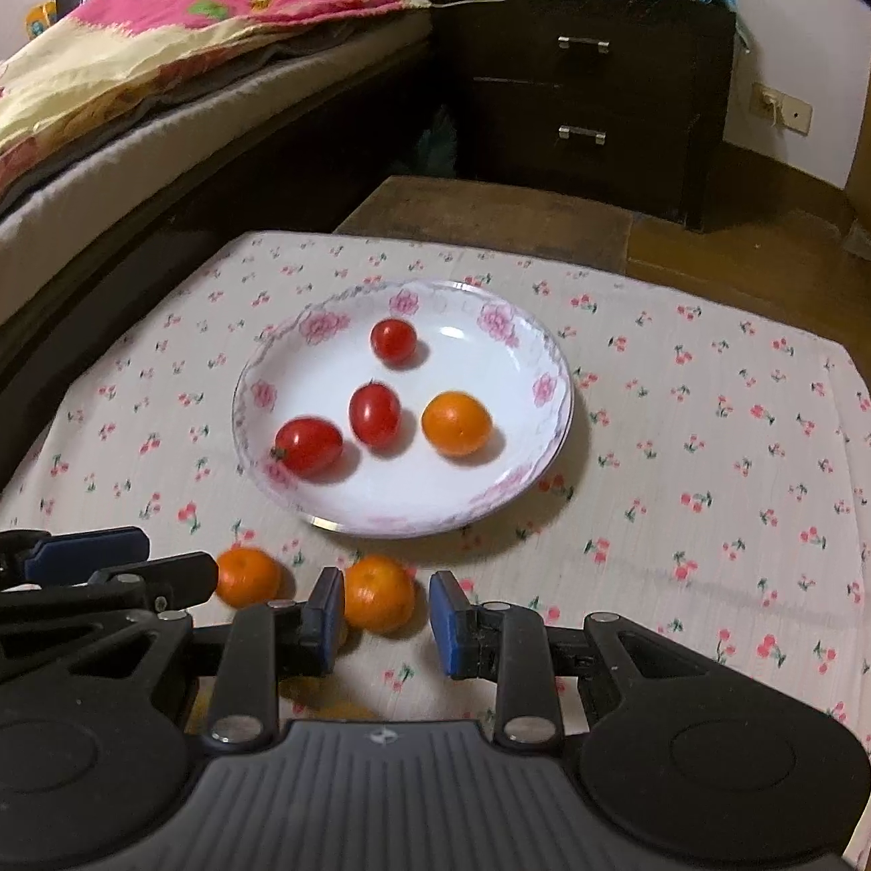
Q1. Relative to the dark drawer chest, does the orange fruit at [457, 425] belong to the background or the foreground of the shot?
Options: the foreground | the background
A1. the foreground

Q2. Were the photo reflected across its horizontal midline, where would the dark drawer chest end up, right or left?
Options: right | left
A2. right

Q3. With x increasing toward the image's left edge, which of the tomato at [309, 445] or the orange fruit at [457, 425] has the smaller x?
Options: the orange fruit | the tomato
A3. the orange fruit

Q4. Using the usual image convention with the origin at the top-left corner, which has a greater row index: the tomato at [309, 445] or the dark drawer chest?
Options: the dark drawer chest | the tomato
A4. the tomato

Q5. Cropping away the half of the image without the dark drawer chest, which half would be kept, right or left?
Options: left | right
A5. right

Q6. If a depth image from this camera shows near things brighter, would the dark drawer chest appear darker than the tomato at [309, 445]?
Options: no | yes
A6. yes

